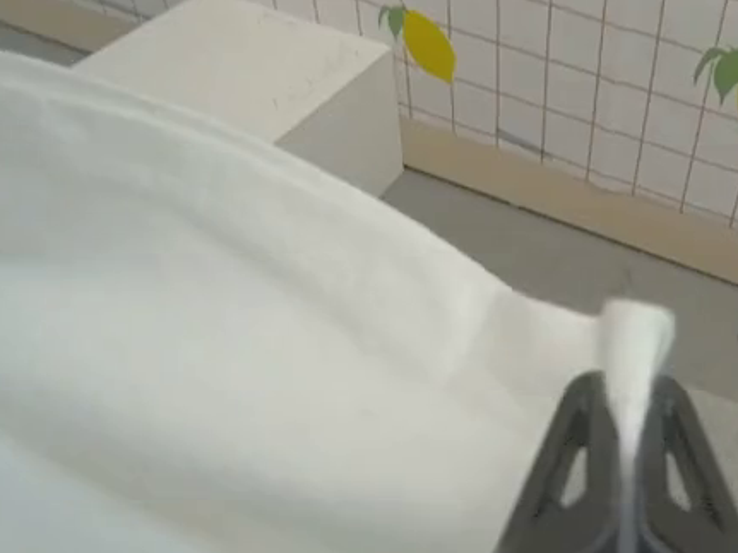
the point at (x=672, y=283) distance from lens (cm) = 74.3
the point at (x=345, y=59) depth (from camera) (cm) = 79.9
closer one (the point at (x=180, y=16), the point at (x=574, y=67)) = point at (x=574, y=67)
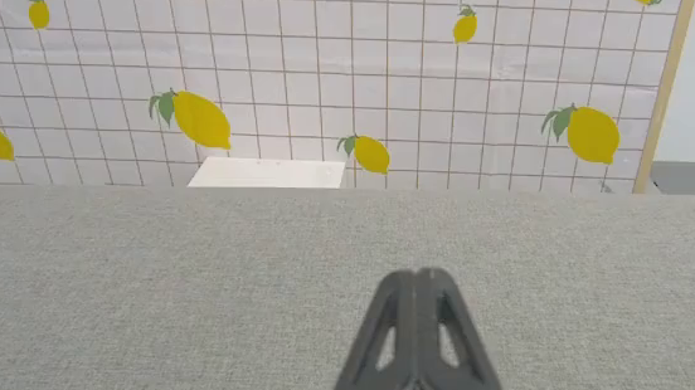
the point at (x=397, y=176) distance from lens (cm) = 95.3
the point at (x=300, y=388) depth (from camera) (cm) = 27.1
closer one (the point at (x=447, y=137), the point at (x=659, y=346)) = point at (x=659, y=346)
